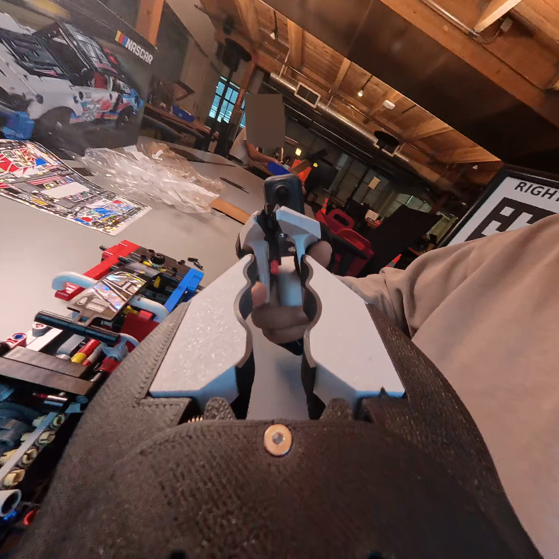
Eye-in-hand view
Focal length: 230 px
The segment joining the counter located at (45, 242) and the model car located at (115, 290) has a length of 186 millimeters.
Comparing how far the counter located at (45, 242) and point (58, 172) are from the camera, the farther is point (58, 172).
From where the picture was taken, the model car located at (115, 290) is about 158 millimeters away.
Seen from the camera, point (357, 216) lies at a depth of 4915 millimeters.
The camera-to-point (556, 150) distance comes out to 3257 millimeters.
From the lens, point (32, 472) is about 109 millimeters away.
